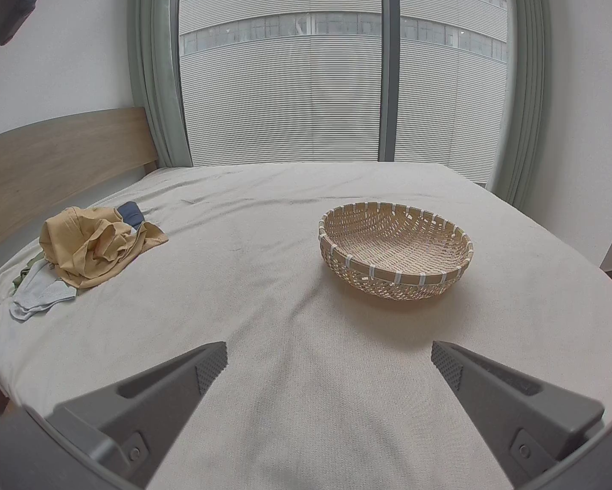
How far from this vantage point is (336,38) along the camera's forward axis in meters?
1.033

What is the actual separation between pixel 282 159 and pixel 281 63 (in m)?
0.642

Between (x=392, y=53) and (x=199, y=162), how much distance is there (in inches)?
58.67

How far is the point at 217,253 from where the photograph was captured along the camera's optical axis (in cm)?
48.6

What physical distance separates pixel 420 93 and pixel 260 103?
1.021 metres

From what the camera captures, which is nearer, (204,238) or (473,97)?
(204,238)

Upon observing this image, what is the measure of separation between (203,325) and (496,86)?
1.900 m

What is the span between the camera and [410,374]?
0.224m

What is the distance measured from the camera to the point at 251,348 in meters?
0.281

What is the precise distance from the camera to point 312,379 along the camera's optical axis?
237mm

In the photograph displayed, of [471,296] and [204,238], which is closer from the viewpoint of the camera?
[471,296]

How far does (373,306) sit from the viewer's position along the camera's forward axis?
1.069ft

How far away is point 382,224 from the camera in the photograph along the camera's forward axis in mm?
495

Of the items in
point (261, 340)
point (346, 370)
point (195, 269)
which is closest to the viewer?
point (346, 370)

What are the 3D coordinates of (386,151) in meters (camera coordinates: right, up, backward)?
(0.502, 0.588, -1.267)

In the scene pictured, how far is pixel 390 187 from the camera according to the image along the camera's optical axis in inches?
32.22

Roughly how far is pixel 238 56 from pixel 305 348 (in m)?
1.658

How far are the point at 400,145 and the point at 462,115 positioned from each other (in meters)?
0.474

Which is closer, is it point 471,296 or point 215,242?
point 471,296

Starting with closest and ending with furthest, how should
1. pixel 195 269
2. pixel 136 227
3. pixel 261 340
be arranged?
pixel 261 340 < pixel 195 269 < pixel 136 227

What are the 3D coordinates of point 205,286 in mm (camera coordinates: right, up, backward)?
(-189, -79, -396)

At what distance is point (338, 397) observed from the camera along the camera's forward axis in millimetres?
215

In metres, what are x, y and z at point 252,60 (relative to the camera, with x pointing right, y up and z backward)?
(-0.373, 1.171, -1.144)
